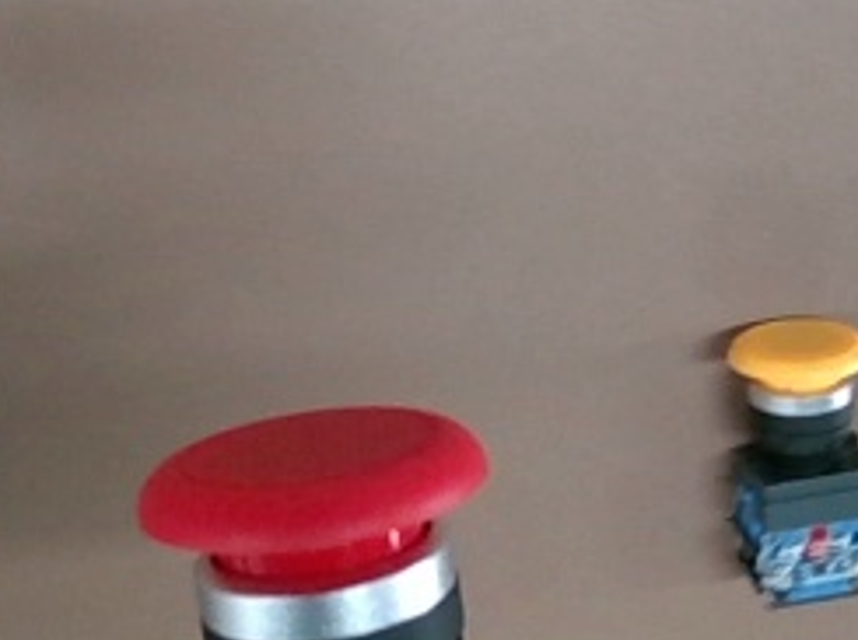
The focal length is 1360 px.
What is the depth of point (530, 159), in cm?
37.3
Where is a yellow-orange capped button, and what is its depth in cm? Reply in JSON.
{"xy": [803, 466], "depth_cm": 38.1}
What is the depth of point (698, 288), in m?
0.388
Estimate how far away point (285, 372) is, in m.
0.380
